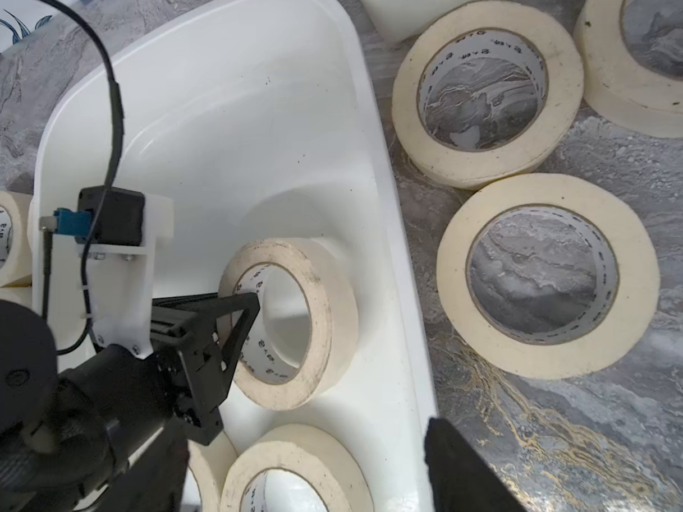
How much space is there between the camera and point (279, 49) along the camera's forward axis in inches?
12.30

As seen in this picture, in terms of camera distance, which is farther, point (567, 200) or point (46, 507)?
point (567, 200)

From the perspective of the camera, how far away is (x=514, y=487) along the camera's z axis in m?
0.278

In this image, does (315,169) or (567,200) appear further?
(315,169)

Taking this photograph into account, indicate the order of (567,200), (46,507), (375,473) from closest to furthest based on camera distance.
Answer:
(46,507) < (567,200) < (375,473)

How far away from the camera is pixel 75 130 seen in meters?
0.346

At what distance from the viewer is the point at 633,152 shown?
26.1 centimetres

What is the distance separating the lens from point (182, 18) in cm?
28.1

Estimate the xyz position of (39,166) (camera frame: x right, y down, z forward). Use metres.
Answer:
(-0.288, -0.080, 0.331)

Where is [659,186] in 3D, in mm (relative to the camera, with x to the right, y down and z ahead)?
(202, -43, 256)

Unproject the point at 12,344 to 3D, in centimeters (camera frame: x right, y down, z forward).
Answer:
(-13.3, 3.3, 14.4)

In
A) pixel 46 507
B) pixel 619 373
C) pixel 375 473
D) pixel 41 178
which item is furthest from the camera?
pixel 41 178

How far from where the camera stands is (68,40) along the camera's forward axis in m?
0.462

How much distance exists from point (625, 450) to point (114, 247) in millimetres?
332

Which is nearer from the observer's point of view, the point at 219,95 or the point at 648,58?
the point at 648,58

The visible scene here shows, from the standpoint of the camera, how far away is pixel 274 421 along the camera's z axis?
33.4 cm

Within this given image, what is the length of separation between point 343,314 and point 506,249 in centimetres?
12.7

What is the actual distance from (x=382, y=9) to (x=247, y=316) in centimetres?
22.9

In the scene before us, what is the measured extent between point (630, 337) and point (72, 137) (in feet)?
1.544

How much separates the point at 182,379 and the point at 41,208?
0.795ft

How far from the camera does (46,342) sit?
152 mm

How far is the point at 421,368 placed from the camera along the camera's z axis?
0.687 feet

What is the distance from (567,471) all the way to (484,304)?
10.8 centimetres
